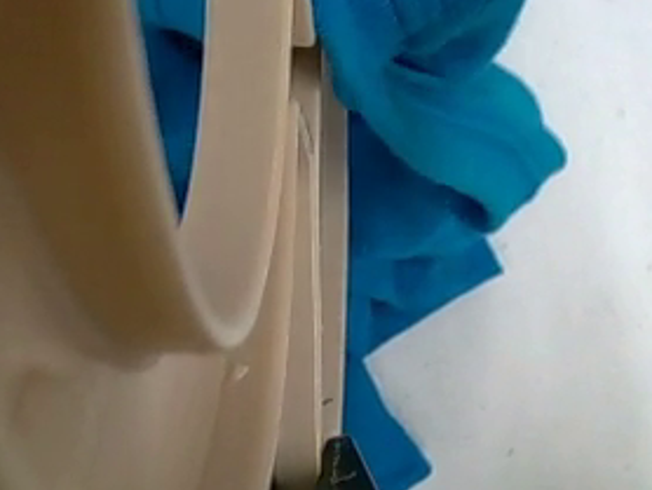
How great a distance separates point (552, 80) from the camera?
0.39 metres

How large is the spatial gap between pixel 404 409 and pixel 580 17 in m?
0.19

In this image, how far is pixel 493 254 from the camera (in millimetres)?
360

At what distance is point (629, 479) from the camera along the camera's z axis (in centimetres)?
37.5

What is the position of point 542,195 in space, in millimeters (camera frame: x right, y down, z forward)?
(88, -20, 380)

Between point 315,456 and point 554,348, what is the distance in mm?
265

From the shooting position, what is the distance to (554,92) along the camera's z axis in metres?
0.39

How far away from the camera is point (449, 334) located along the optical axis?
1.151ft

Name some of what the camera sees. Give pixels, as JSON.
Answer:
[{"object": "beige hanger", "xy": [52, 266]}]

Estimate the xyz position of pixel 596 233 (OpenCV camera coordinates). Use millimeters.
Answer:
(113, -5, 389)

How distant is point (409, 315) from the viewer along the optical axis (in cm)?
33.2

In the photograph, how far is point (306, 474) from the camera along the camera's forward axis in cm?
12.0

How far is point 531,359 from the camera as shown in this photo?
36.4 centimetres
